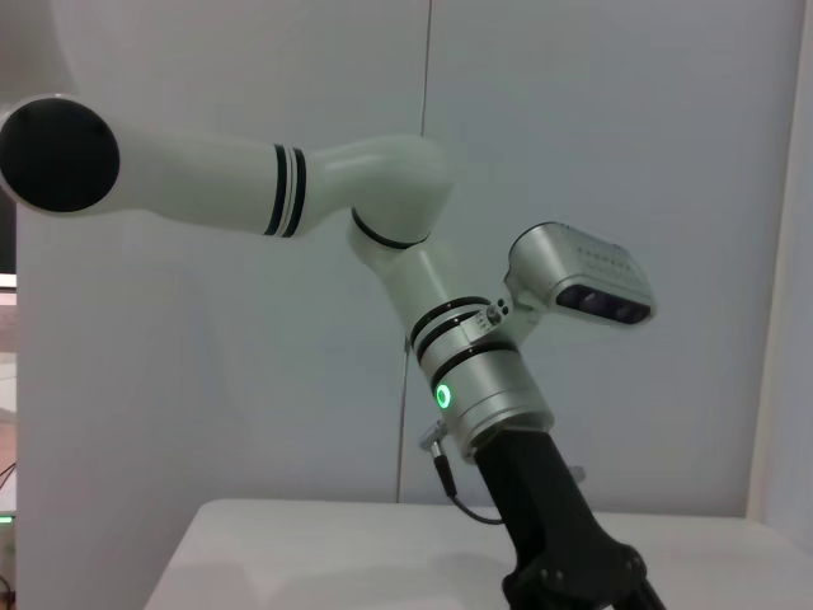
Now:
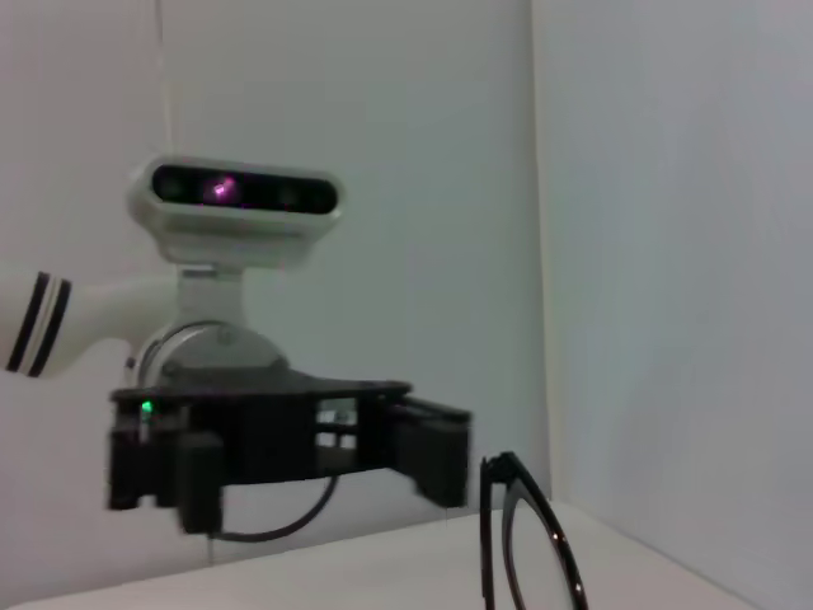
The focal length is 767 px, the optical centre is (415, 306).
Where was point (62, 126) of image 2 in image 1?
[327, 72]
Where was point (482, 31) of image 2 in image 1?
[743, 20]
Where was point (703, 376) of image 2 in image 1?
out of view
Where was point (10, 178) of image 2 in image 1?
[275, 114]
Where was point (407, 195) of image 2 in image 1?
[634, 178]
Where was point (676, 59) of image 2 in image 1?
out of view
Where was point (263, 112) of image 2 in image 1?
[508, 79]
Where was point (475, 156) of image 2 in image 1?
[713, 149]
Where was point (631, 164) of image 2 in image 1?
out of view
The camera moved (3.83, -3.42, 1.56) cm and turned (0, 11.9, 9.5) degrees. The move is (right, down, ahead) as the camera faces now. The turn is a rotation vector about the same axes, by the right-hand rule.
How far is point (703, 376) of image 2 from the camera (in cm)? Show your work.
Same point in image 1: out of view, so can't triangulate
Depth by eye ≈ 61.6 cm
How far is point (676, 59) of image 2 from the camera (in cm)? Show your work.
Same point in image 1: out of view, so can't triangulate
Depth by eye ≈ 61.9 cm
